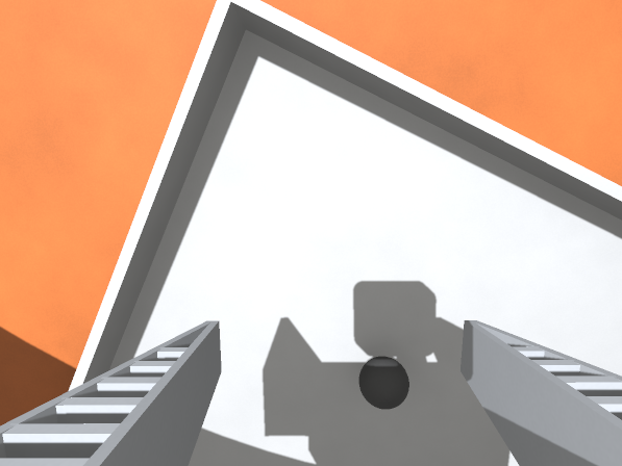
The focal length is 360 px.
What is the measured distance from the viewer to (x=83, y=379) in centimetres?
17.0

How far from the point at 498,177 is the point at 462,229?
0.030 m

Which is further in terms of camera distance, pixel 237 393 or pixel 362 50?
pixel 237 393

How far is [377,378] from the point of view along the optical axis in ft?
0.585

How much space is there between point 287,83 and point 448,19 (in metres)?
0.080

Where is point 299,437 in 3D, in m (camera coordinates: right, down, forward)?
(-0.007, 0.118, 0.210)

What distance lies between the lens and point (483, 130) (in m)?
0.146

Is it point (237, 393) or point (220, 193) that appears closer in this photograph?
point (220, 193)

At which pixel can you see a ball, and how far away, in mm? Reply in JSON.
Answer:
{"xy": [383, 383], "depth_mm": 176}

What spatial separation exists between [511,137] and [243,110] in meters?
0.118

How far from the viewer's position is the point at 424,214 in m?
0.184

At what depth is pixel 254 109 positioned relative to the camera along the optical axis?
17.4cm

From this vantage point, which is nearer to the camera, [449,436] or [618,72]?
[618,72]

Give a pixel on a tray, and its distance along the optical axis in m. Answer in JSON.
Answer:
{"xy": [357, 260], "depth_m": 0.189}

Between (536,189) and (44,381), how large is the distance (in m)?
0.287

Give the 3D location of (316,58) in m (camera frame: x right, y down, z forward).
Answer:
(0.002, -0.076, 0.159)

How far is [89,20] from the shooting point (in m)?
0.170

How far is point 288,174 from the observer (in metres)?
0.180

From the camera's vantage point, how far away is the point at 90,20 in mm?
170
